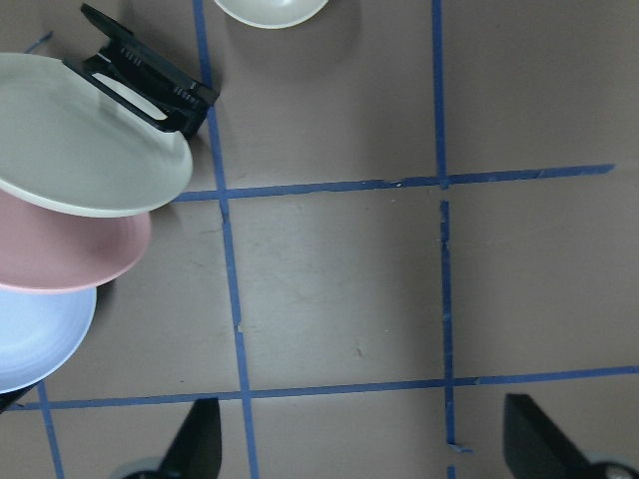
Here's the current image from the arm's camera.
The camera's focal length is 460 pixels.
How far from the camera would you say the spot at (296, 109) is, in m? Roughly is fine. About 0.49 meters
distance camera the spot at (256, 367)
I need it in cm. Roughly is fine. About 54 centimeters
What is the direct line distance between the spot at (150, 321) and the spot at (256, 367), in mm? About 133 millimeters
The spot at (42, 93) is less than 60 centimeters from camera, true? Yes
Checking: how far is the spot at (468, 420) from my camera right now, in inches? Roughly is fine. About 22 inches
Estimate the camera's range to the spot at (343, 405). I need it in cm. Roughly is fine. About 55 centimeters
